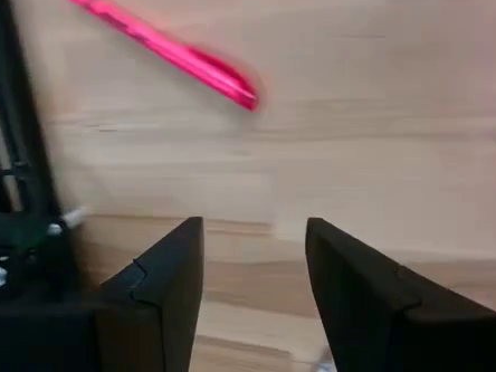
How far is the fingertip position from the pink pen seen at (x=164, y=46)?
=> roughly 5.6 inches
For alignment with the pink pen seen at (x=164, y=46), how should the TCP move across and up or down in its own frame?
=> left by 1.8 inches, up by 2.1 inches
